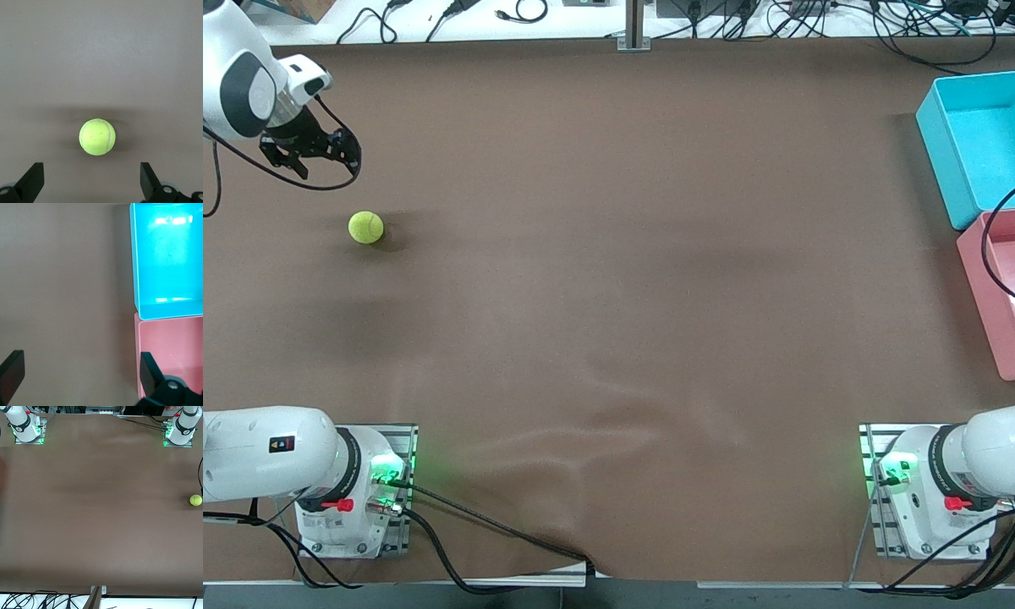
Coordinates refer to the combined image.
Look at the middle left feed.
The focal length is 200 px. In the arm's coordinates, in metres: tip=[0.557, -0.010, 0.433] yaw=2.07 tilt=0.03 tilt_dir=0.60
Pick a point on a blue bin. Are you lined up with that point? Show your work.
Blue bin: at (136, 252)
Where the gripper would land: (91, 282)
Error right in the image ≈ 0.113 m
Error up in the image ≈ 0.086 m
Image right, in the arm's axes = (cos(yaw), sin(yaw)) = (cos(2.07), sin(2.07)) = (-0.479, 0.878)
Image up, in the arm's axes = (-sin(yaw), cos(yaw)) = (-0.878, -0.479)
Move = error right × image right + error up × image up = 0.113 × (-0.479, 0.878) + 0.086 × (-0.878, -0.479) = (-0.130, 0.058) m
Goal = tip + move = (0.557, -0.010) + (-0.130, 0.058) = (0.427, 0.048) m
Length of the move = √((-0.130)² + 0.058²) = 0.142 m
Lined up (within 0.02 m)? 0.142 ≥ 0.02, so no
